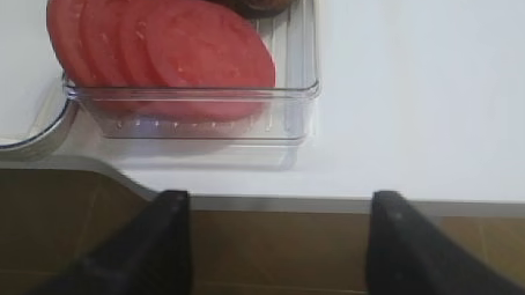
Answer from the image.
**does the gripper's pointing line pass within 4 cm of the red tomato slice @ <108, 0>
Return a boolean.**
false

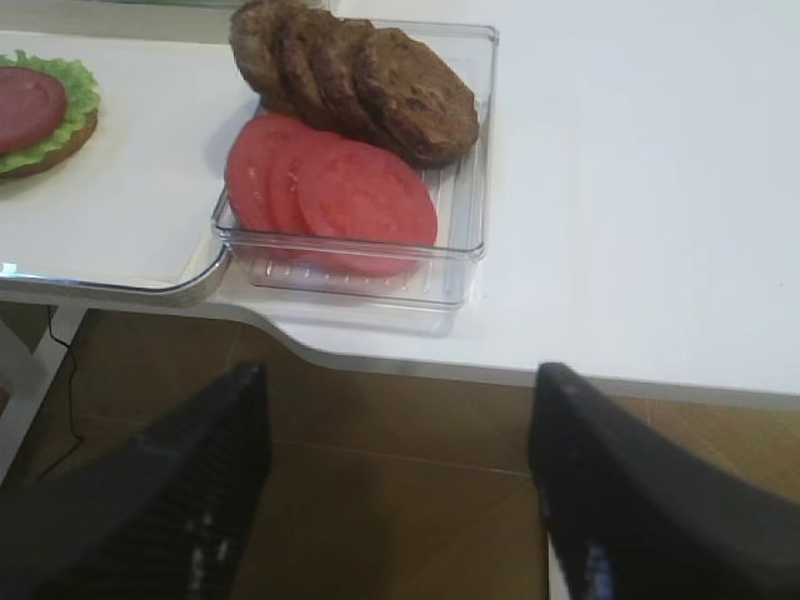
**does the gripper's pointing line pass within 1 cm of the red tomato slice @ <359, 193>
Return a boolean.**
false

